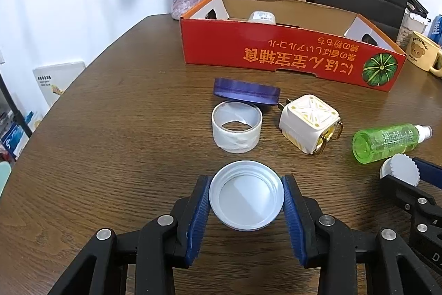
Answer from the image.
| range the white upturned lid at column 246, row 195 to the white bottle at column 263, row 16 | 25 cm |
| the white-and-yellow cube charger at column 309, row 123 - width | 5 cm |
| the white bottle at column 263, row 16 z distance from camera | 27 cm |
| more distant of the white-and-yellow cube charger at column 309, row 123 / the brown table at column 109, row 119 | The brown table |
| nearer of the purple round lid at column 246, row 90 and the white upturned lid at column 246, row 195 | The white upturned lid |
